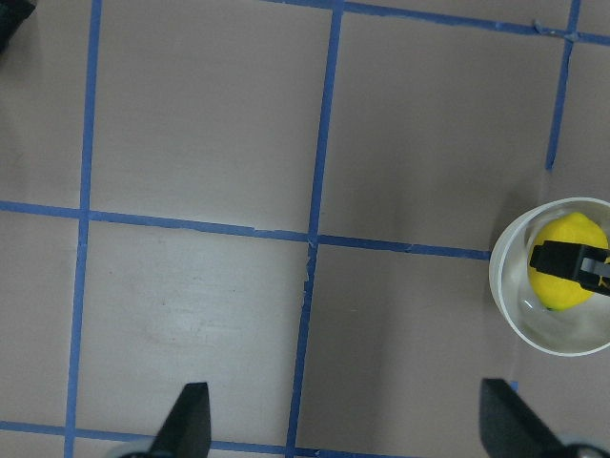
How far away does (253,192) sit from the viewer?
462 mm

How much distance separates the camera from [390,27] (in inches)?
17.74

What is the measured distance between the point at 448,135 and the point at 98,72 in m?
0.364

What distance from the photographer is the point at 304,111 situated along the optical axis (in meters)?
0.456

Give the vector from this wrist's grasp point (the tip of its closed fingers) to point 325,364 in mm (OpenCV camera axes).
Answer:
(7, 88, 323)

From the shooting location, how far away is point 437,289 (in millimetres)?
480

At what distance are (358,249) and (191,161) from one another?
19.8 centimetres

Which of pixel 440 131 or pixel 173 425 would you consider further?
pixel 440 131

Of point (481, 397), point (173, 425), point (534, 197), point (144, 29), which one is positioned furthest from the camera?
point (534, 197)

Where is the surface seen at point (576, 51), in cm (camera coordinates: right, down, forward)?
(28.0, -18.8, 45.9)

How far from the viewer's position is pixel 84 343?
471 millimetres

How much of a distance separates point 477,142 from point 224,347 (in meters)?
0.347

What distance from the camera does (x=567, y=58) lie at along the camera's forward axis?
1.510 ft

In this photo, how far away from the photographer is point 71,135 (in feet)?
1.475

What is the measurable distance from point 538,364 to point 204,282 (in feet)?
1.249

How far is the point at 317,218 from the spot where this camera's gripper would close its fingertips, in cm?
31.5

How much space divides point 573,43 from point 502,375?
14.30 inches

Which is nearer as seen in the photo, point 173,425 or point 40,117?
point 173,425

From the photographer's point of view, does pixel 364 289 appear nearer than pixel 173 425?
No

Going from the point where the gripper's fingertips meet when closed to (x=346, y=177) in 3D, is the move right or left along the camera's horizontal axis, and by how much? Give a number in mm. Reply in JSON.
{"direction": "right", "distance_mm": 28}

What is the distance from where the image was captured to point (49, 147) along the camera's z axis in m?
0.450

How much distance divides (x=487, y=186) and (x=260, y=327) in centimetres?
28.5

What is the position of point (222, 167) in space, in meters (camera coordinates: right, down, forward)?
(-0.088, -0.066, 0.458)

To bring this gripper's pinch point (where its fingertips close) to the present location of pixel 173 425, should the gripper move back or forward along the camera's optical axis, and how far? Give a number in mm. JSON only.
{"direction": "back", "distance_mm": 42}

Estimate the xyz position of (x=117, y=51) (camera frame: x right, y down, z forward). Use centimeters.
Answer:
(-19.1, -18.1, 44.4)

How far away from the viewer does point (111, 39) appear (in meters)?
0.442

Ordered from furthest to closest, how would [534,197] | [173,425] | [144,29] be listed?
[534,197]
[144,29]
[173,425]
